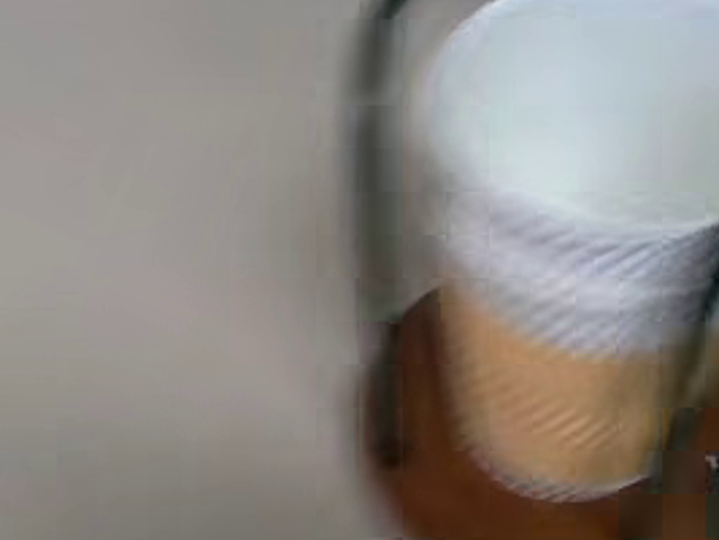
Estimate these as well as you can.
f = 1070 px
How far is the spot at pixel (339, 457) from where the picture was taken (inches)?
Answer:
Approx. 11.0 in
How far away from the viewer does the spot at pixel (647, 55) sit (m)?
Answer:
Approx. 0.228 m
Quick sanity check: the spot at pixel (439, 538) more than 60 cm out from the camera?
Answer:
Nope
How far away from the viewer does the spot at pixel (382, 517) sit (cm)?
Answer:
Approx. 26.9 cm
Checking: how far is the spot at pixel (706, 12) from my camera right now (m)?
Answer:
Approx. 0.222 m
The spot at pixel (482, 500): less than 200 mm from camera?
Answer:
Nope
